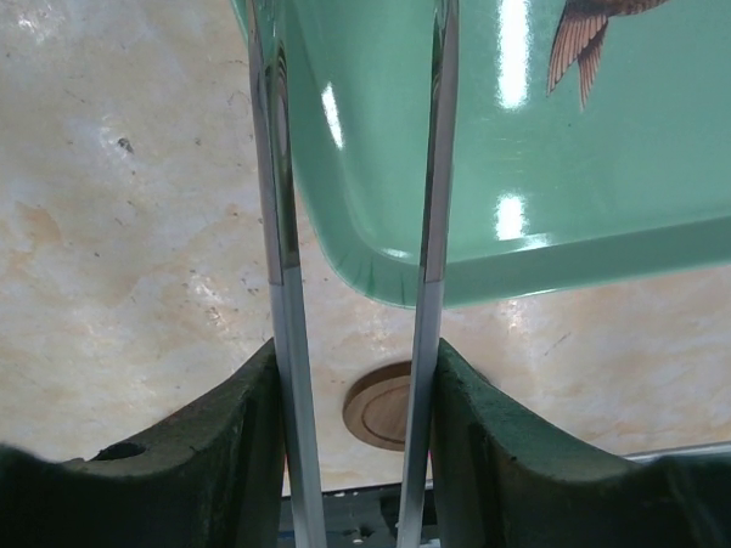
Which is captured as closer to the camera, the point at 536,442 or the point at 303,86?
the point at 536,442

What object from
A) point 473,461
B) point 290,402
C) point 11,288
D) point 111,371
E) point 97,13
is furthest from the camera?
point 111,371

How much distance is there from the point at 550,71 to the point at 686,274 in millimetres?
134

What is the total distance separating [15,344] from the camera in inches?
10.33

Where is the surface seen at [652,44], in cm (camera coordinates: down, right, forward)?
(-7.2, 9.0, 16.1)

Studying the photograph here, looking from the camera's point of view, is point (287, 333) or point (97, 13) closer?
point (287, 333)

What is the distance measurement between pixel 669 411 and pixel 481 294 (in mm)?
197

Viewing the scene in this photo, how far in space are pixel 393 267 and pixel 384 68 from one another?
8.5 centimetres

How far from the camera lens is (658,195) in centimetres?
20.3

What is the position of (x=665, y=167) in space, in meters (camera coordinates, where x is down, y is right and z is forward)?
(-0.040, 0.113, 0.194)

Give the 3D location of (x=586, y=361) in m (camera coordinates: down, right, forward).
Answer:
(0.048, 0.122, 0.288)

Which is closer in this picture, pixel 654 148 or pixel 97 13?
pixel 97 13

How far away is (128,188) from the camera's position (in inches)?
7.83

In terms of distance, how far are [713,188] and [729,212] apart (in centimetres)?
1.7

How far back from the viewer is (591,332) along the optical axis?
10.60 inches

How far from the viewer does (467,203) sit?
0.204 meters

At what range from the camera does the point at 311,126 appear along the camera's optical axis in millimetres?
175

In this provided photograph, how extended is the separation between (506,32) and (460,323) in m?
0.144

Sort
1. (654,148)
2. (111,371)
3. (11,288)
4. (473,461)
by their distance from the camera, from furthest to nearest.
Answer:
(111,371)
(11,288)
(654,148)
(473,461)

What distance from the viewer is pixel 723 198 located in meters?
0.205

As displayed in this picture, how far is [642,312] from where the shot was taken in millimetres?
260

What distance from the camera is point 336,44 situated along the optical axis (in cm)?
16.0

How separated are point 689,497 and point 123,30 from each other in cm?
17.9
